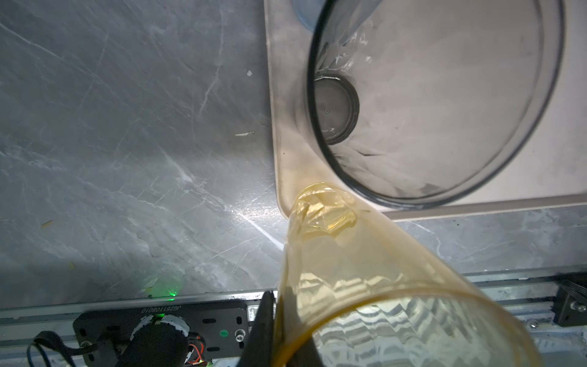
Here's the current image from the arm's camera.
proximity winner the point at (508, 285) vs the point at (179, 179): the point at (179, 179)
the black plate at (159, 317) camera range: 24.2 cm
far object the point at (118, 283) vs the point at (53, 163): the point at (118, 283)
nearer item, the point at (369, 97) vs the point at (97, 355): the point at (369, 97)
the black plate at (159, 317) ↔ the point at (369, 97) distance: 32.3 cm
